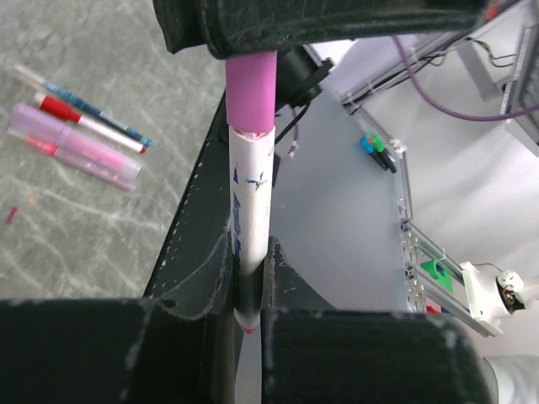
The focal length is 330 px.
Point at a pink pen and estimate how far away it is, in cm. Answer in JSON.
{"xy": [29, 121], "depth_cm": 29.1}
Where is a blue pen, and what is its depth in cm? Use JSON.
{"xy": [68, 97], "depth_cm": 33.4}
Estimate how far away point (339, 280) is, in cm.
53.4
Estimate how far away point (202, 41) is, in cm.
6.7
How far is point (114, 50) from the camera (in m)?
0.40
